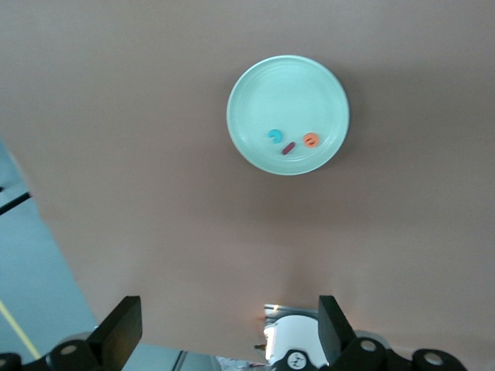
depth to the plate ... 49.5 centimetres
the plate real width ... 19.7 centimetres
